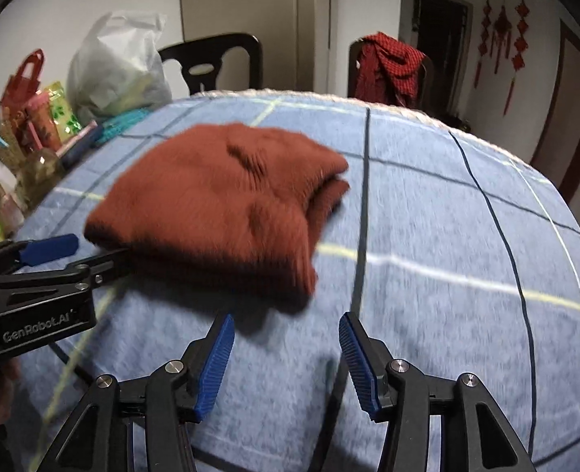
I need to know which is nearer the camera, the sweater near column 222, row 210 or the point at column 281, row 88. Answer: The sweater near column 222, row 210
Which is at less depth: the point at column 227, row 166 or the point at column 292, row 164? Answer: The point at column 292, row 164
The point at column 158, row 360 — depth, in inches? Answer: 4.6 inches
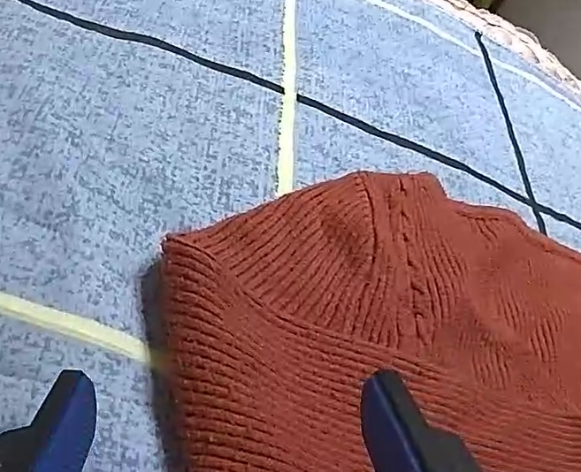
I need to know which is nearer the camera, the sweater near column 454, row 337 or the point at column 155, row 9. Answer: The sweater near column 454, row 337
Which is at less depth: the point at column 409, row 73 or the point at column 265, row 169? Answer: The point at column 265, row 169
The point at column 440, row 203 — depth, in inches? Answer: 9.5 inches
